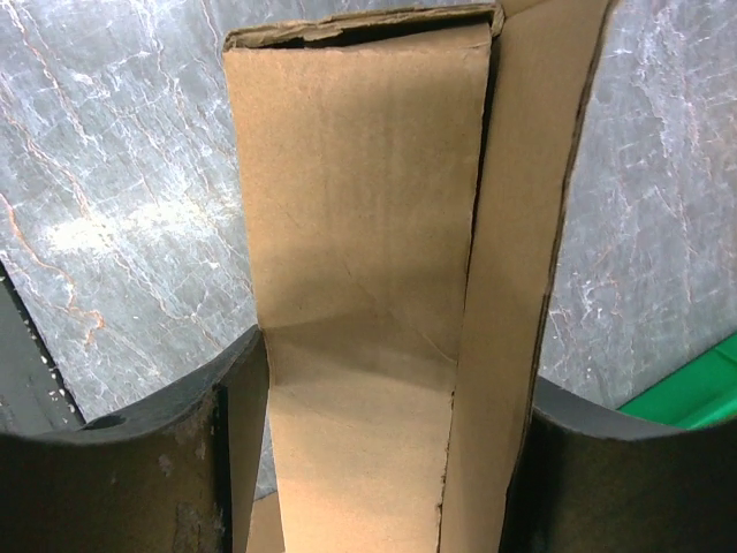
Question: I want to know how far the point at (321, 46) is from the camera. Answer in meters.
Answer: 0.098 meters

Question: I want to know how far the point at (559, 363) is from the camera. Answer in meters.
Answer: 0.388 meters

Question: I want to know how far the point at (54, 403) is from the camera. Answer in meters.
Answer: 0.323 meters

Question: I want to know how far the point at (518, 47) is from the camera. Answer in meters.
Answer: 0.079 meters

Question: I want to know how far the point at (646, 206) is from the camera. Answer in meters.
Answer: 0.338 meters

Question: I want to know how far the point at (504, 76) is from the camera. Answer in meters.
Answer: 0.086 meters

